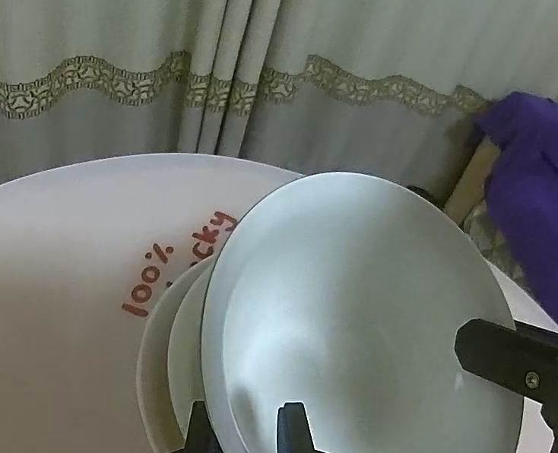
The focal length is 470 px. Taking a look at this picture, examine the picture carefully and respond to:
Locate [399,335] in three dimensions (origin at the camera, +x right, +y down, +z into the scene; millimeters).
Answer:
(42, 37, 160)

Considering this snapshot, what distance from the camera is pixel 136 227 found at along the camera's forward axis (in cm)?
28.8

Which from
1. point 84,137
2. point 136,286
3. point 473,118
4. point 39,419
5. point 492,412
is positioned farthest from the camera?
point 473,118

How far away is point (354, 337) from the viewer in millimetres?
158

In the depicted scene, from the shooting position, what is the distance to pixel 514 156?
113.7cm

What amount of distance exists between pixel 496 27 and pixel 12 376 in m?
1.23

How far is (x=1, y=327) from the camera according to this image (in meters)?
0.22

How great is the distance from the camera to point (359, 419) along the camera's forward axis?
0.15 m

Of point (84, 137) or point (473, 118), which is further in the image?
point (473, 118)

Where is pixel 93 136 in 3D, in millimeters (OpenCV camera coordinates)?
(-379, -195, 925)

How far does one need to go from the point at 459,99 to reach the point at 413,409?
1.23m

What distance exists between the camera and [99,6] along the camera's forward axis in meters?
0.74

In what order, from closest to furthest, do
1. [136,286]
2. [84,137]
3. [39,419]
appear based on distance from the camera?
[39,419]
[136,286]
[84,137]

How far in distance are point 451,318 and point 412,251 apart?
2.7 centimetres

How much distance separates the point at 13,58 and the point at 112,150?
306mm

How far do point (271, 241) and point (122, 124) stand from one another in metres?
0.88

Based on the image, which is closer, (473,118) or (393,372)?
(393,372)

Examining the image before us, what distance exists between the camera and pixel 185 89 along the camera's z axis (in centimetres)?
92.5

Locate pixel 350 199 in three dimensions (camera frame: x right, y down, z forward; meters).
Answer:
(0.023, -0.009, 0.153)

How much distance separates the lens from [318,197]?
5.77 inches

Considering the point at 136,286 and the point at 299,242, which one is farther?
the point at 136,286

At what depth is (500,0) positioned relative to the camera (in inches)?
38.23

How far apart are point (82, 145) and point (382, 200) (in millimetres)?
905
